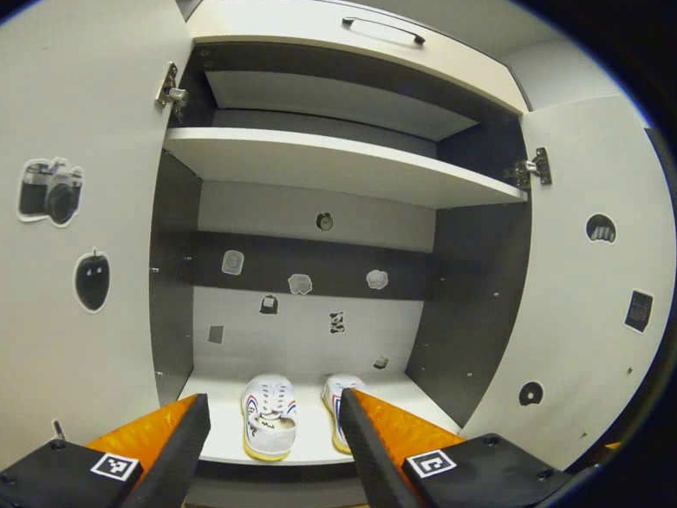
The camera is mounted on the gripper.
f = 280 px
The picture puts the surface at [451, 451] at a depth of seven centimetres.
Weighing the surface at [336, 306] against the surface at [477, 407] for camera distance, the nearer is the surface at [477, 407].
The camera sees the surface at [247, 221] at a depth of fifty-five centimetres.
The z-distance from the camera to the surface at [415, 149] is sixty-five centimetres.
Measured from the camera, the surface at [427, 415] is forty-eight centimetres away.
